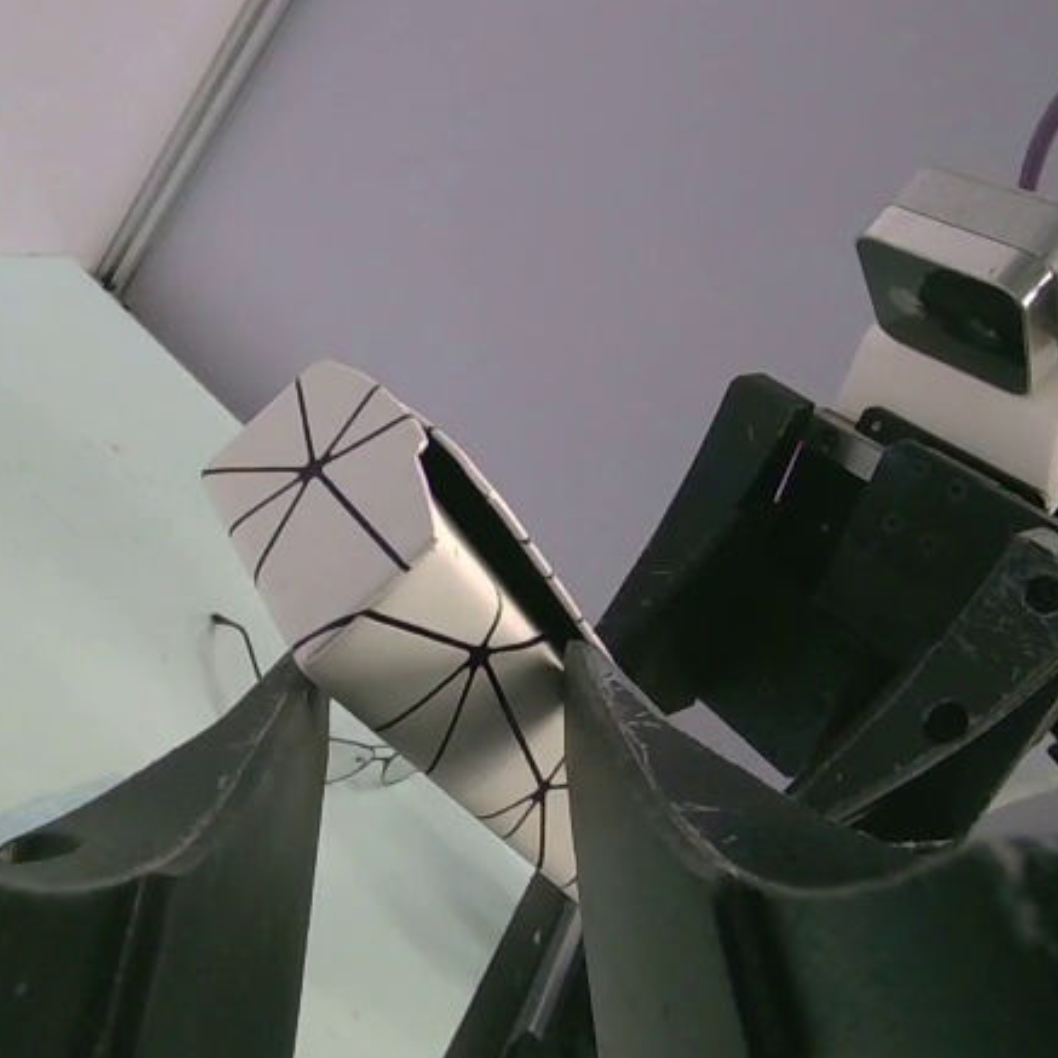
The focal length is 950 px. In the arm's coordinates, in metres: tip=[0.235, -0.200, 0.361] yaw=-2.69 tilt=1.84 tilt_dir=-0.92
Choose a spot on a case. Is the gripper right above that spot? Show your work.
Case: pixel (449, 664)
Spot straight below the gripper: (444, 637)
Offset right in the picture ≈ -0.001 m
Offset up in the picture ≈ -0.009 m
Picture right, in the arm's axes = (cos(yaw), sin(yaw)) = (cos(-2.69), sin(-2.69)) = (-0.900, -0.436)
Picture up, in the arm's axes = (-sin(yaw), cos(yaw)) = (0.436, -0.900)
Move = offset right × picture right + offset up × picture up = -0.001 × (-0.900, -0.436) + (-0.009) × (0.436, -0.900) = (-0.003, 0.009) m
Goal = tip + move = (0.235, -0.200) + (-0.003, 0.009) = (0.232, -0.191) m
Length of the move = √((-0.003)² + 0.009²) = 0.009 m
Lined up (within 0.02 m)? 0.009 < 0.02, so yes
